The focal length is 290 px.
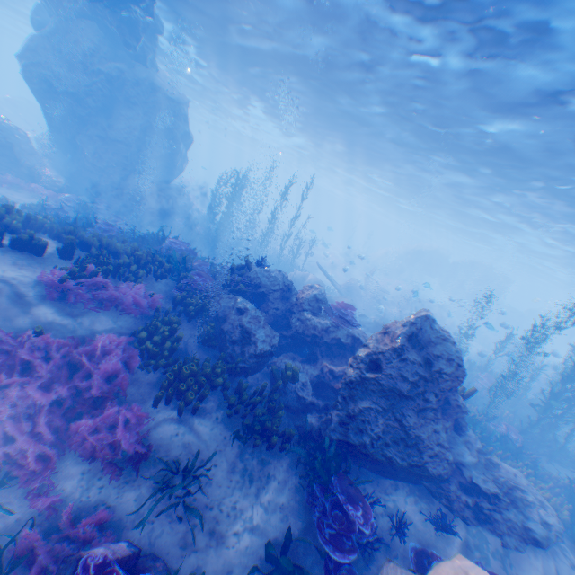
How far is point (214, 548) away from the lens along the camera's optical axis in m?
5.43

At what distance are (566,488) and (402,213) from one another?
4593cm

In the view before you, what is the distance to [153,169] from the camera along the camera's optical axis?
22.6 m

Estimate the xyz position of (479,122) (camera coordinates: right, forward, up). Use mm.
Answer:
(8944, 13406, 7688)

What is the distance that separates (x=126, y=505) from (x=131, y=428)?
134cm

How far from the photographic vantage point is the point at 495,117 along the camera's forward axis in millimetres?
12477

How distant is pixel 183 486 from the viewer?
580cm

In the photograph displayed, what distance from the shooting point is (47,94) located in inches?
706

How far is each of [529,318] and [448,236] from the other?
18.1 m

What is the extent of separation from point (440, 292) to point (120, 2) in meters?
56.4

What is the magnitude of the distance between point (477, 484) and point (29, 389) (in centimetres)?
1009

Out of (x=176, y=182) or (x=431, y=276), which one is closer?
(x=176, y=182)

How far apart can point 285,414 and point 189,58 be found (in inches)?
1068

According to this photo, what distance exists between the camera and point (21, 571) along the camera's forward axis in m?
4.33

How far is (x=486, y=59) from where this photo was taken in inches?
381

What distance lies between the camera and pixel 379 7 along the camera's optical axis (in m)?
9.56

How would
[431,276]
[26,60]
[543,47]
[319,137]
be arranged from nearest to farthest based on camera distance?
[543,47]
[26,60]
[319,137]
[431,276]

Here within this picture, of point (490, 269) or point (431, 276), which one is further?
point (431, 276)

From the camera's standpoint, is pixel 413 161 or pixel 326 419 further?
pixel 413 161

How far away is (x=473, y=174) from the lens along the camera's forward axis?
19.7 meters

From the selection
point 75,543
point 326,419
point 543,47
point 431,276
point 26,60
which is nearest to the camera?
point 75,543

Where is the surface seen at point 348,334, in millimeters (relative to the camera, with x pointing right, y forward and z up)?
(2037, 9656, -1584)

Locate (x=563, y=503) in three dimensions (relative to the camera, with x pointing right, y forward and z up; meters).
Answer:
(9.32, 9.70, -7.29)
